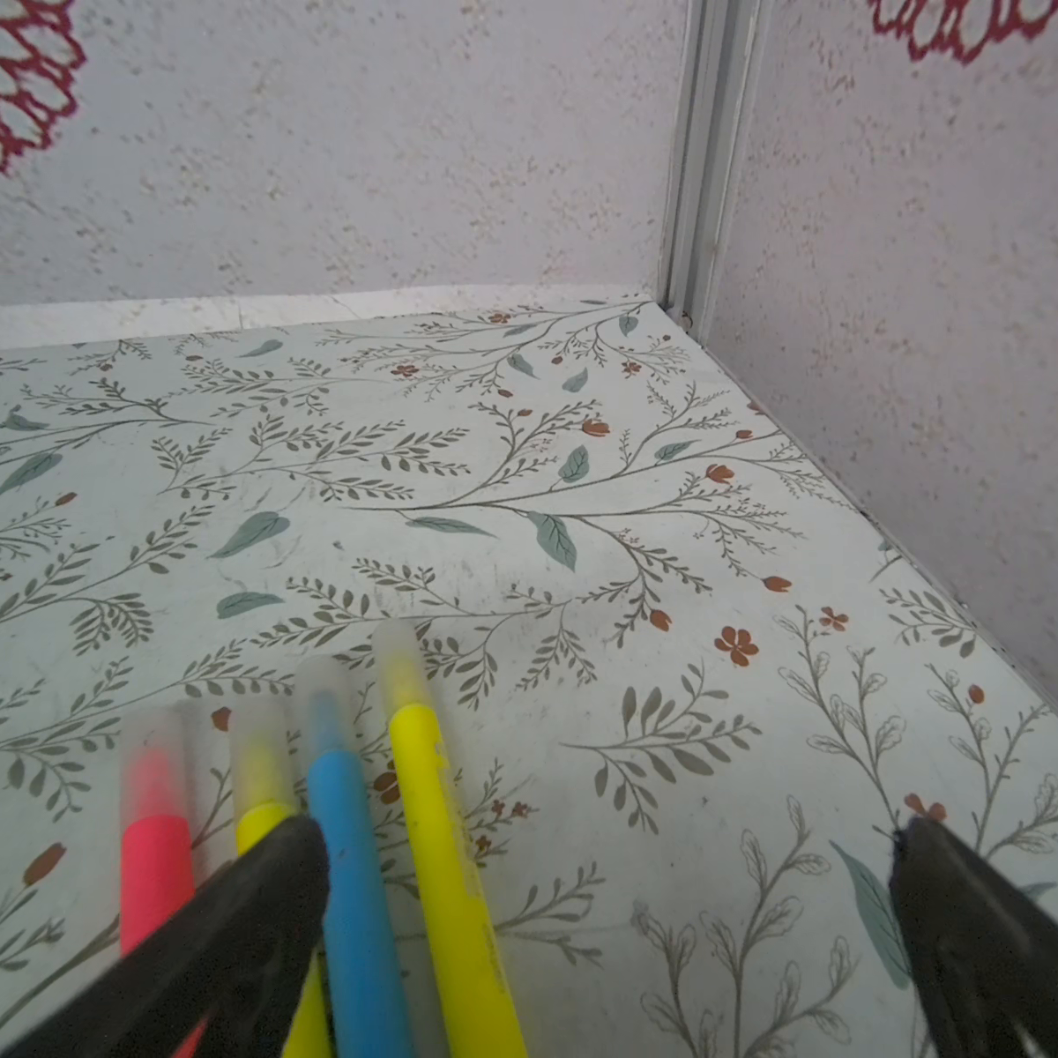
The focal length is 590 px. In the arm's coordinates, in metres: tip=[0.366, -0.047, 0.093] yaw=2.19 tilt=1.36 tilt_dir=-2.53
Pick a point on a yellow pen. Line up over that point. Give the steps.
Yellow pen: at (480, 1023)
Spot straight below the gripper: (593, 1010)
Gap right in the image: about -0.026 m
Gap up in the image: about -0.005 m
Image right, in the arm's axes = (cos(yaw), sin(yaw)) = (cos(2.19), sin(2.19)) = (-0.580, 0.814)
Image up, in the arm's axes = (-sin(yaw), cos(yaw)) = (-0.814, -0.580)
Move = gap right * image right + gap up * image up = -0.026 * (-0.580, 0.814) + (-0.005) * (-0.814, -0.580) = (0.019, -0.018) m
New position = tip + move = (0.366, -0.047) + (0.019, -0.018) = (0.385, -0.065) m
Distance to move = sqrt(0.019^2 + (-0.018)^2) = 0.026 m
Lined up to begin with (within 0.02 m)? 0.026 >= 0.02, so no
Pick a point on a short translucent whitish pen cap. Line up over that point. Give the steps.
Short translucent whitish pen cap: at (152, 733)
Spot straight below the gripper: (593, 1010)
Gap right in the image: about -0.143 m
Gap up in the image: about 0.065 m
Image right, in the arm's axes = (cos(yaw), sin(yaw)) = (cos(2.19), sin(2.19)) = (-0.580, 0.814)
Image up, in the arm's axes = (-sin(yaw), cos(yaw)) = (-0.814, -0.580)
Move = gap right * image right + gap up * image up = -0.143 * (-0.580, 0.814) + 0.065 * (-0.814, -0.580) = (0.030, -0.154) m
New position = tip + move = (0.366, -0.047) + (0.030, -0.154) = (0.396, -0.201) m
Distance to move = sqrt(0.030^2 + (-0.154)^2) = 0.157 m
Lined up to begin with (within 0.02 m)? 0.157 >= 0.02, so no
